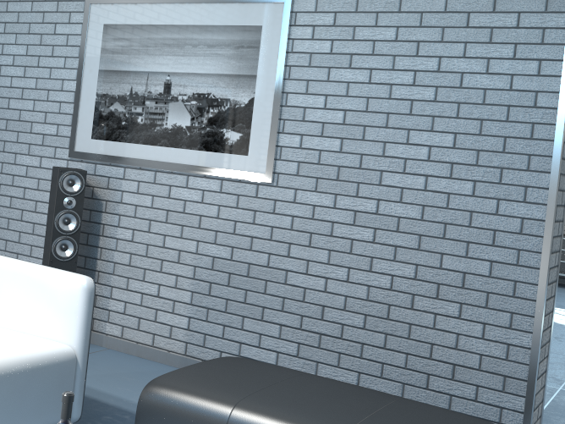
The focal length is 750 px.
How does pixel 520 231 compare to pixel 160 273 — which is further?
pixel 160 273

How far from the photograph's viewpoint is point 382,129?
370cm

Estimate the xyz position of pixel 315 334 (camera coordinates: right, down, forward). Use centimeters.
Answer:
(17, 63, 389)

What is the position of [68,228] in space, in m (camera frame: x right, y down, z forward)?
(-1.23, 0.09, 4.38)

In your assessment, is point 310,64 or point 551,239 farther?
point 310,64

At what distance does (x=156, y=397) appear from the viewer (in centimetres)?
289

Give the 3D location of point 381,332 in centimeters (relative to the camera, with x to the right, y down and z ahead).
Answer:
(48, 59, 370)

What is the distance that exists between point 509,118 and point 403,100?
528 mm

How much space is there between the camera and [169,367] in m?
4.30

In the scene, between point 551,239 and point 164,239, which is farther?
point 164,239

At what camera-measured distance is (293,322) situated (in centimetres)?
395

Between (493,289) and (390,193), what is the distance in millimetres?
674

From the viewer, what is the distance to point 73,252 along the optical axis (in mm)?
4391

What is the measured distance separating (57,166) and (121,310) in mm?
1023

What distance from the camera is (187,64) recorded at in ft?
14.0

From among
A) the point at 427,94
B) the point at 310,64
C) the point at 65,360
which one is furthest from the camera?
the point at 310,64

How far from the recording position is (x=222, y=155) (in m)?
4.16

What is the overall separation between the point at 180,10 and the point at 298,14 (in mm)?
776

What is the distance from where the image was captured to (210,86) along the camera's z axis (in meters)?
4.20

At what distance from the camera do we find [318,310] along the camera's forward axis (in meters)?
3.88

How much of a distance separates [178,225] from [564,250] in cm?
685

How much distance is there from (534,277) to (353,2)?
1621 millimetres

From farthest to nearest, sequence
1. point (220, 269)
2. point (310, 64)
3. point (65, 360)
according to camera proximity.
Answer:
1. point (220, 269)
2. point (310, 64)
3. point (65, 360)
